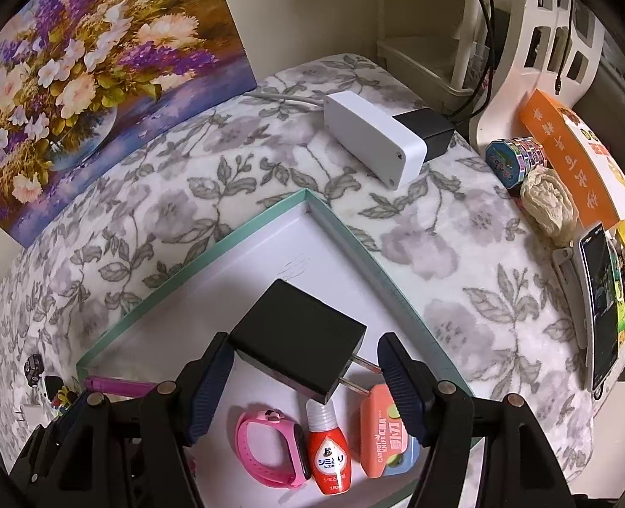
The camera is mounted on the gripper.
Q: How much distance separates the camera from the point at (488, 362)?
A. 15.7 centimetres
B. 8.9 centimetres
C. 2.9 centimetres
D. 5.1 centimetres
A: A
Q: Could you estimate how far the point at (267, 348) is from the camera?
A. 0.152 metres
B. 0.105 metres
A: B
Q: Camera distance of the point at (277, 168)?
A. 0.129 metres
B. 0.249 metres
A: B
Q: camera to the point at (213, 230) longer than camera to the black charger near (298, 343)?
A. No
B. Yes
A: B
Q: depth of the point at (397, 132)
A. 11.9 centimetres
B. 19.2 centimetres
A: B
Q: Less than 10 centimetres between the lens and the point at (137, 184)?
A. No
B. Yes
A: A
